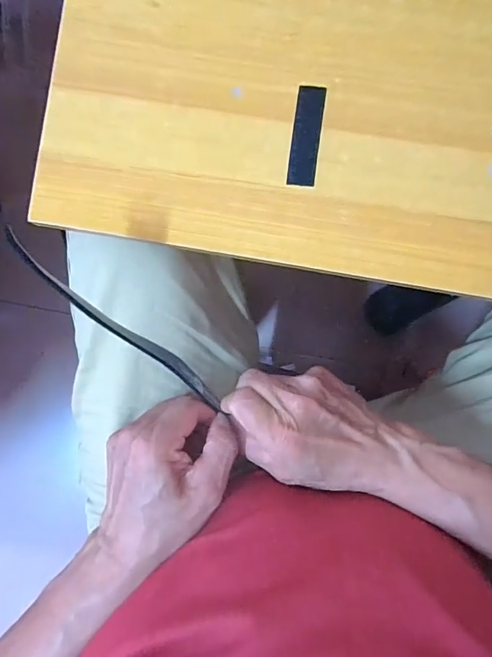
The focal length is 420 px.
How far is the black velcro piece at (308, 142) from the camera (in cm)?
29.4
